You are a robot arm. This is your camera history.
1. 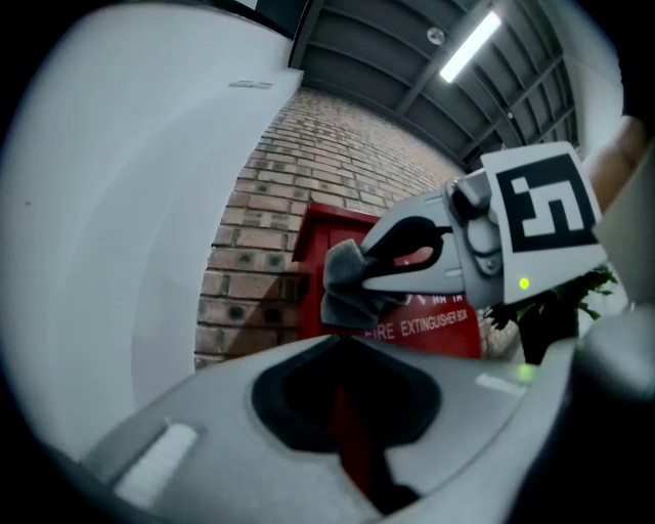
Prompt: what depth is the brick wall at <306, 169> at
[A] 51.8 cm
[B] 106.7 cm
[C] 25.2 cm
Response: [A]

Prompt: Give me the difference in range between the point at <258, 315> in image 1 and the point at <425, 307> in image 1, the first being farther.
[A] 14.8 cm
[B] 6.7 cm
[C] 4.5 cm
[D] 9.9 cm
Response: [D]

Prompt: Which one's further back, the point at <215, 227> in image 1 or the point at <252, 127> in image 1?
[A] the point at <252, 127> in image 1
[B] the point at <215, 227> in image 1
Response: [A]

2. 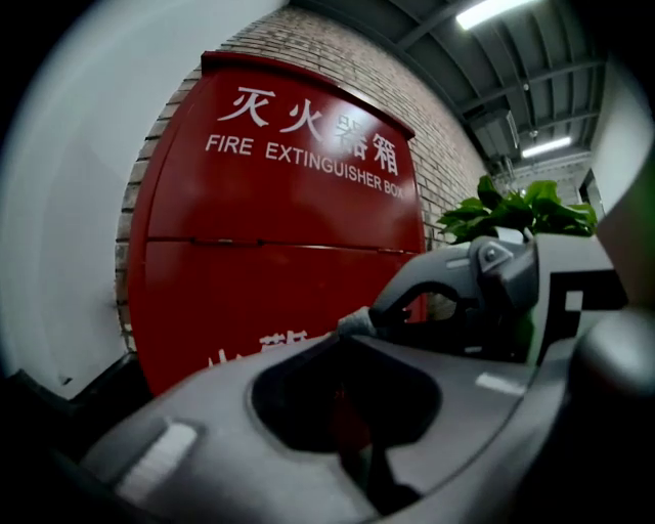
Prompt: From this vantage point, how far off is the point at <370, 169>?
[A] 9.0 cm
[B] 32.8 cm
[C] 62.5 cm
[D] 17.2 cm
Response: [D]

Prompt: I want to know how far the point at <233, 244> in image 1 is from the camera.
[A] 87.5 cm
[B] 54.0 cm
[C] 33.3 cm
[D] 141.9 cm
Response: [C]

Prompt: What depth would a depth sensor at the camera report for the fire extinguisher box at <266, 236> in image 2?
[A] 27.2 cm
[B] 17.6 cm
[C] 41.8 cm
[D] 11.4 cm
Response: [D]

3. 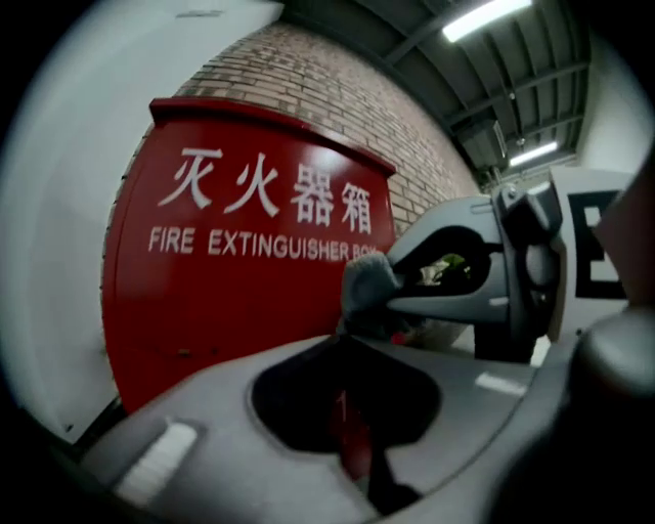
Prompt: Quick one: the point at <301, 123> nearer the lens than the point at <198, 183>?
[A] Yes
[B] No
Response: [B]

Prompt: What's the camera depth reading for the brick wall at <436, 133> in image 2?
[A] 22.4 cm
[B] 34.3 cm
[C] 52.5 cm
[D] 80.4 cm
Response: [D]

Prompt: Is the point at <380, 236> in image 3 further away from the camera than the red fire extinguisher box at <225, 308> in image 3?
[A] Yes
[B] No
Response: [A]

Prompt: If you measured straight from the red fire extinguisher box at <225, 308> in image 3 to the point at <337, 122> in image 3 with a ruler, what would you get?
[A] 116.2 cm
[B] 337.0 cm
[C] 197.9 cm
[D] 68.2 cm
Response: [D]

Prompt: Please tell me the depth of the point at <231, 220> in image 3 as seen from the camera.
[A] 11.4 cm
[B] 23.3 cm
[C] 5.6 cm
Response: [A]

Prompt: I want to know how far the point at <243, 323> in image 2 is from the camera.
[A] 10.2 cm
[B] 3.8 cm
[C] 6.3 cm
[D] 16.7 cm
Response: [A]

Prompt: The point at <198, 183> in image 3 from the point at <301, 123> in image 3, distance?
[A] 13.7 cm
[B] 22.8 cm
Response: [A]

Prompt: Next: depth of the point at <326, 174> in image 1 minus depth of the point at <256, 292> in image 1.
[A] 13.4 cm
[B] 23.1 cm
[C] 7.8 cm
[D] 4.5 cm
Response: [B]

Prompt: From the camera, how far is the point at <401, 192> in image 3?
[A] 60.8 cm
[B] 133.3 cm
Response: [A]

